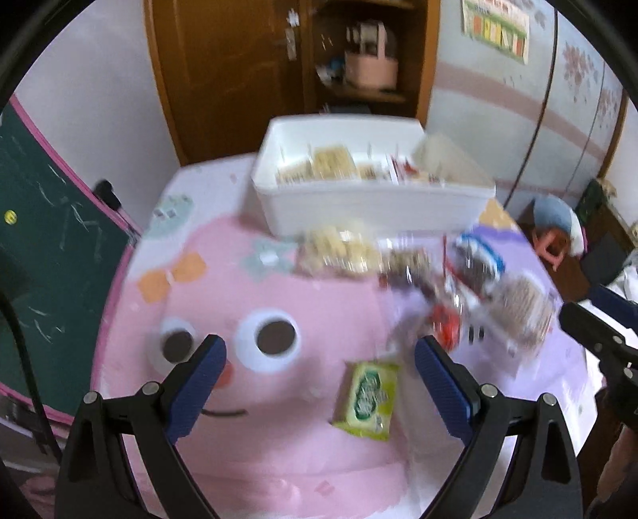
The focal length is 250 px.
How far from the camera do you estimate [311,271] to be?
26.4 cm

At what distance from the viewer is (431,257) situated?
0.290 meters

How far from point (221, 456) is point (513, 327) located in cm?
30.3

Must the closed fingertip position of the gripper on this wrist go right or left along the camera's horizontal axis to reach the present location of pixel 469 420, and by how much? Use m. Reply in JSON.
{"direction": "right", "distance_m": 0.049}

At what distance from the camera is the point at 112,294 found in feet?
1.362

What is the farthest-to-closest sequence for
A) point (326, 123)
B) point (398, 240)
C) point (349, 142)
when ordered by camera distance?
point (349, 142)
point (326, 123)
point (398, 240)

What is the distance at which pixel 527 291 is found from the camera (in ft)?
0.666

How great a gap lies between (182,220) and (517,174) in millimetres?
1553

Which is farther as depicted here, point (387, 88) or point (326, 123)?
point (387, 88)

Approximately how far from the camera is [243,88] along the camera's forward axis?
41.83 inches

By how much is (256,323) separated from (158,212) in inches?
12.12

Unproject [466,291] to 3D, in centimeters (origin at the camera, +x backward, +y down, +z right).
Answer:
(-24.7, 2.4, 17.4)

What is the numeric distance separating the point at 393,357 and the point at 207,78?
1.542 meters

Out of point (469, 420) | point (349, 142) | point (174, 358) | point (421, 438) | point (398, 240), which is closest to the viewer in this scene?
point (469, 420)

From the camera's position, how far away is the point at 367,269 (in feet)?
0.855

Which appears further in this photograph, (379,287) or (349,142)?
(349,142)

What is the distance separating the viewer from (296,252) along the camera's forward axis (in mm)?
300

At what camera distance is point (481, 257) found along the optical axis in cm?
26.3

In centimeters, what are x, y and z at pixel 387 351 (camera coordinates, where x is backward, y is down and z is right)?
(-22.1, 7.8, 6.8)

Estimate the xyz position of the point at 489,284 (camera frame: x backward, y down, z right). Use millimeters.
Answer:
(-254, 17, 217)

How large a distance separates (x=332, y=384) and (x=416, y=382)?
8.0 centimetres

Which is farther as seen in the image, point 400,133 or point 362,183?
point 400,133

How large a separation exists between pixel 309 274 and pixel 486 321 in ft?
0.676

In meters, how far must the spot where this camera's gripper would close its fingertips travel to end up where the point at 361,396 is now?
0.093

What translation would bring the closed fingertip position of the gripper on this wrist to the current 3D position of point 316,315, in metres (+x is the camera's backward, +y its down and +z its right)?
(-0.117, 0.011, -0.001)

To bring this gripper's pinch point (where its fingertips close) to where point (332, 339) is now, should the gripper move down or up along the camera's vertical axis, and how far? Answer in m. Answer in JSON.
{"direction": "down", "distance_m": 0.032}

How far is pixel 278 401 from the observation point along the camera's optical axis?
0.640ft
